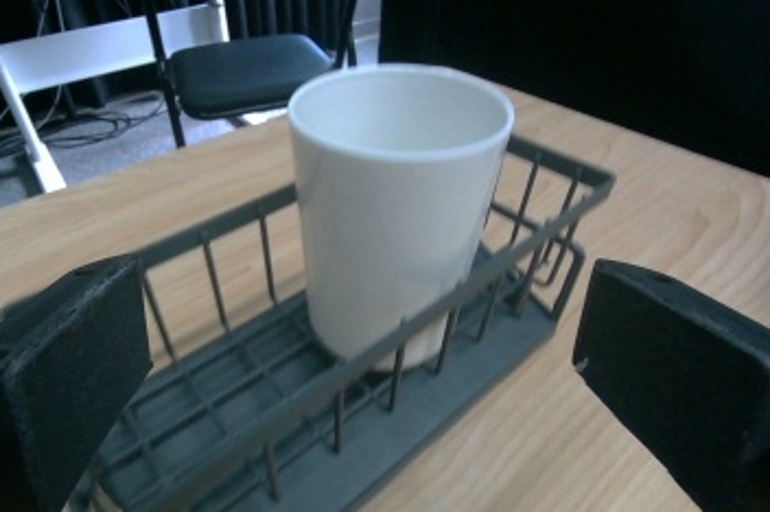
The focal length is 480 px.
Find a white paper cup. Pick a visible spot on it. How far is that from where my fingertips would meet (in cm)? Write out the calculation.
Where the fingertips would meet: pixel (357, 294), depth ≈ 11.4 cm
White paper cup: pixel (399, 125), depth ≈ 19.1 cm
Forward = object depth - fingertip depth = 19.1 - 11.4 = 7.7 cm
Right of the fingertips ≈ 2.3 cm
Down from the fingertips ≈ -6.3 cm
Distance = √(forward² + right² + down²) = √(7.7² + 2.3² + (-6.3)²) = 10.2 cm
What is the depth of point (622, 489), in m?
0.204
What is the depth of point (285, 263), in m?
0.324
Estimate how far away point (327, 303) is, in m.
0.183
